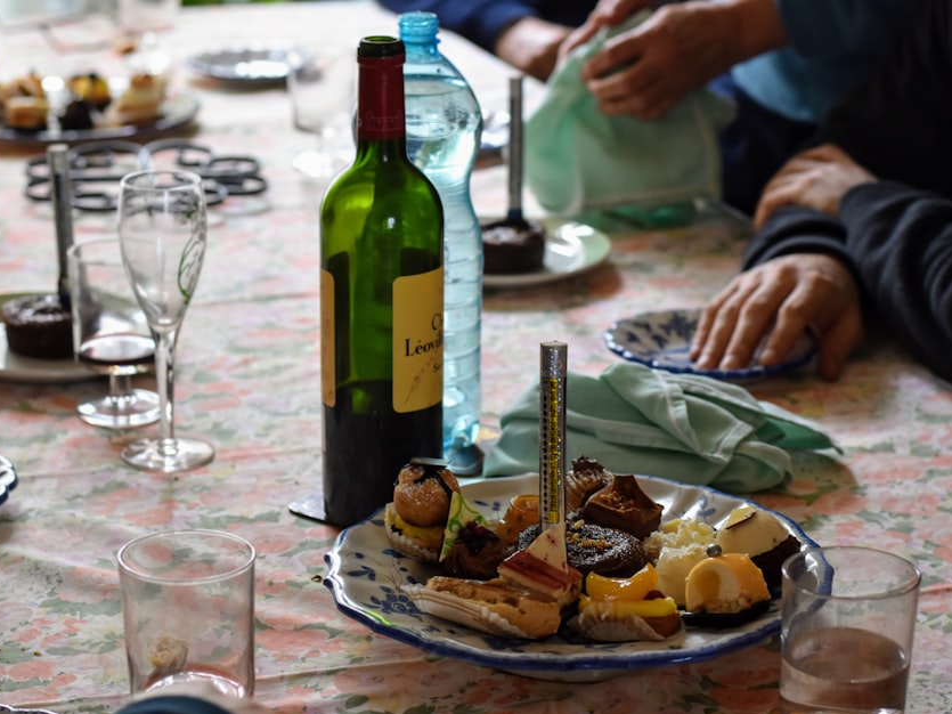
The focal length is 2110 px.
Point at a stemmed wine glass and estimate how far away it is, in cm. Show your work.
Location: (163, 291)
Opposite edges: (161, 170), (168, 471)
Size in the image = √((168 − 161)² + (471 − 170)²) = 301 px
Physical size ≈ 20.9 cm
Distance = focal length × physical size / size in the image = 2110 × 20.9 / 301 = 146.5 cm
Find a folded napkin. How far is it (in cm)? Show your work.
Location: (661, 430)
Opposite edges: (504, 420), (836, 447)
Size in the image = √((836 − 504)² + (447 − 420)²) = 333 px
Physical size ≈ 22.9 cm
Distance = focal length × physical size / size in the image = 2110 × 22.9 / 333 = 145.1 cm
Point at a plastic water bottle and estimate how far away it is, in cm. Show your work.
Location: (450, 176)
Opposite edges: (430, 15), (471, 473)
Size in the image = √((471 − 430)² + (473 − 15)²) = 460 px
Physical size ≈ 32.9 cm
Distance = focal length × physical size / size in the image = 2110 × 32.9 / 460 = 150.9 cm
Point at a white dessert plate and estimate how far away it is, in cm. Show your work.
Location: (543, 658)
Opposite edges: (324, 579), (775, 607)
Size in the image = √((775 − 324)² + (607 − 579)²) = 452 px
Physical size ≈ 25.7 cm
Distance = focal length × physical size / size in the image = 2110 × 25.7 / 452 = 120.0 cm
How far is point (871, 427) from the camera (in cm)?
155.5
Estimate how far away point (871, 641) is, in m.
1.100
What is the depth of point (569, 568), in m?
1.207
